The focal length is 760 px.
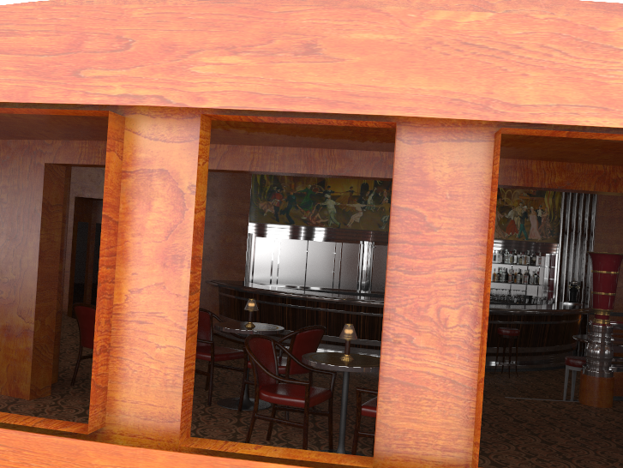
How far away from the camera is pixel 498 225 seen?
606 inches

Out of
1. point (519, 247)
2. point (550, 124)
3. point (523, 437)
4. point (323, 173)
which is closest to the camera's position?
point (550, 124)

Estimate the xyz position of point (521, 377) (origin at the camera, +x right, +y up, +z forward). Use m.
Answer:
(3.33, -2.28, 12.06)

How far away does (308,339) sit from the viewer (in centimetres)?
648

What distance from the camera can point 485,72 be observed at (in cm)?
307

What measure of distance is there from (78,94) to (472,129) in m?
1.72

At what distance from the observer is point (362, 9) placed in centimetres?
313

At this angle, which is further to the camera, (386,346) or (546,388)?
(546,388)

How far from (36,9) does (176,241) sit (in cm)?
121

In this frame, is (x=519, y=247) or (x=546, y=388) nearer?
(x=546, y=388)

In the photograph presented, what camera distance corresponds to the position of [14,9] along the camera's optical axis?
341 cm

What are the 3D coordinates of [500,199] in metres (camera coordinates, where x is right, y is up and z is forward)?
(3.82, 0.70, 15.39)

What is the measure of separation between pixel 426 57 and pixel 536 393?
8.69 metres

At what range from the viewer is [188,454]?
10.5 ft

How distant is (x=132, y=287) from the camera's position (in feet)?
11.4

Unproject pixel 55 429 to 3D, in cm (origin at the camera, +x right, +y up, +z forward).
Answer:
(-115, -88, 339)

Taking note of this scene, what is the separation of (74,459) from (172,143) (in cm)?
146

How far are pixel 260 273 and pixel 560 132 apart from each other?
12.4 m

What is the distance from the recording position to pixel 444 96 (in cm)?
308

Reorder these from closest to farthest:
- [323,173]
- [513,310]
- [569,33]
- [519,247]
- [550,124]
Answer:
[569,33], [550,124], [323,173], [513,310], [519,247]

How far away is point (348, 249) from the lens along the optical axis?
15.4 meters

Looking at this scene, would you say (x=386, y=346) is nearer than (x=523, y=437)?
Yes

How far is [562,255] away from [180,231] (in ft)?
43.2
